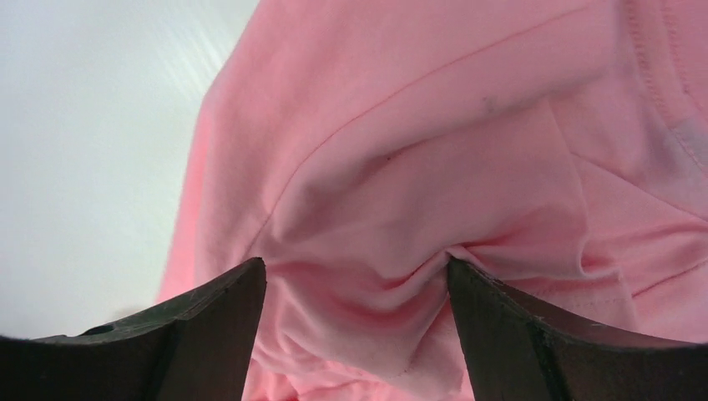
the depth at the spot at pixel (402, 107)?
0.119 m
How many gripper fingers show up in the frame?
Two gripper fingers are visible.
How far is the spot at pixel (249, 317) away from the spot at pixel (564, 303)?
0.114 m
Let me check the distance from the pink cloth at (434, 150) to the spot at pixel (648, 266).
0.085 m
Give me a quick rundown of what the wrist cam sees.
A crumpled pink garment or cloth with visible seams and stitching fills most of the view, lying on a pale, whitish surface. Two dark gripper fingers reach in from the bottom edge, with a fold of the fabric between them.
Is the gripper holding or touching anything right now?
The fingers are at the pink fabric with a bunched fold between them, though a firm grip isn't clear from this view.
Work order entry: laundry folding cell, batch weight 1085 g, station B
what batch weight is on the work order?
The batch weight is 1085 g.
I'd like the distance from the camera to the pink cloth at (434, 150).
0.125 m
